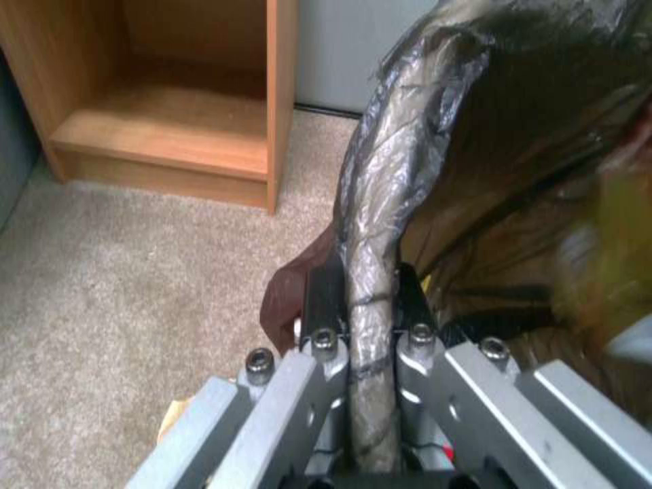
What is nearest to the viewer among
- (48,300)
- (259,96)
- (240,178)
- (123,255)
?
(48,300)

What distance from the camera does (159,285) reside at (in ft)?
1.607

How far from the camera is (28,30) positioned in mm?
484

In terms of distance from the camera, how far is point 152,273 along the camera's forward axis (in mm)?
500

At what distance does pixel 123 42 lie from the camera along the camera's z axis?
2.291ft

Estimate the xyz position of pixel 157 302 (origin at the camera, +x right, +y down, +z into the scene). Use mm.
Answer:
(-240, 57, 474)

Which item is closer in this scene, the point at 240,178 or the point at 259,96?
the point at 240,178

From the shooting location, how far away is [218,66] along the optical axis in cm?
75.7

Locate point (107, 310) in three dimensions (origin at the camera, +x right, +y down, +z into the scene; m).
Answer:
(-0.300, 0.063, 0.455)

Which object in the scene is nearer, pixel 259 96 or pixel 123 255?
pixel 123 255

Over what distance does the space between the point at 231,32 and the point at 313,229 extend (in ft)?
1.276

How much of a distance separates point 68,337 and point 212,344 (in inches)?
7.08

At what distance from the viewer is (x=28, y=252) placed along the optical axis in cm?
48.3

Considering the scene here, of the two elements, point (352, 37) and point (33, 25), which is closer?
point (33, 25)

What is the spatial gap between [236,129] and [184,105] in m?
0.117

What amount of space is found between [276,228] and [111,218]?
0.272 metres

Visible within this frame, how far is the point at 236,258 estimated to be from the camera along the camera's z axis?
0.540 meters

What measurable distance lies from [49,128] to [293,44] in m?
0.434

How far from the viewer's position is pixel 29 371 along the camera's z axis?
0.394 metres

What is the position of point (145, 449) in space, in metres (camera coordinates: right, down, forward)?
(-0.201, 0.168, 0.369)

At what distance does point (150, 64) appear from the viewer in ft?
2.371

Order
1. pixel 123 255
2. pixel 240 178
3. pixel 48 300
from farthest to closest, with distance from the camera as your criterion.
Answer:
pixel 240 178 > pixel 123 255 > pixel 48 300

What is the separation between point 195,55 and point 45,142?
0.330 meters
